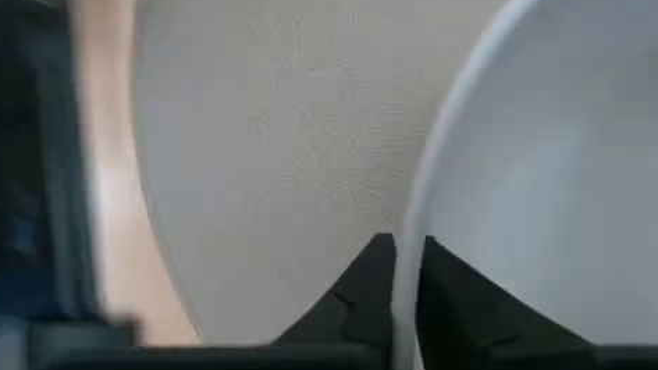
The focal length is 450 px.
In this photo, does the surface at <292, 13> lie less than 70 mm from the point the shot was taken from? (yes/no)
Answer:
no
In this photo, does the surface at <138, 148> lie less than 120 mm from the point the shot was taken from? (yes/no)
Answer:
no
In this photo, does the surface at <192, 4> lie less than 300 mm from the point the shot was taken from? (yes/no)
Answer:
yes
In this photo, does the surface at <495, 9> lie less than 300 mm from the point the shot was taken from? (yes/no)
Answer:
yes
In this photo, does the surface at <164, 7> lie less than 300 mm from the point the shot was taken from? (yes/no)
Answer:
yes
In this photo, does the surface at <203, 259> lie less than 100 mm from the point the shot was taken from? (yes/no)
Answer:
no
